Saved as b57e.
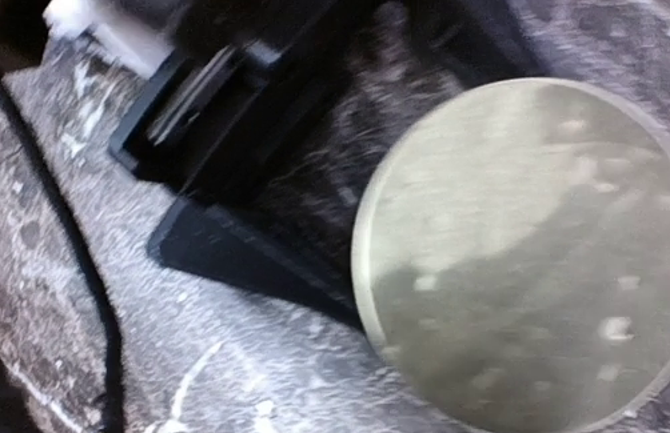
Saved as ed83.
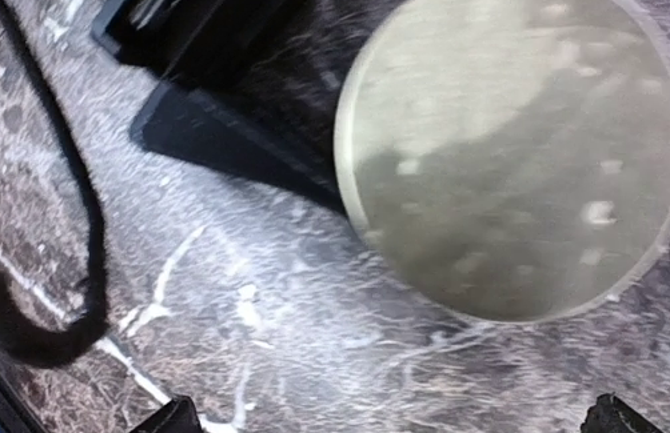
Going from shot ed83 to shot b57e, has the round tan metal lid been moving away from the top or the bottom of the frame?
The top.
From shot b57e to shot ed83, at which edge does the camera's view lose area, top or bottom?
Top.
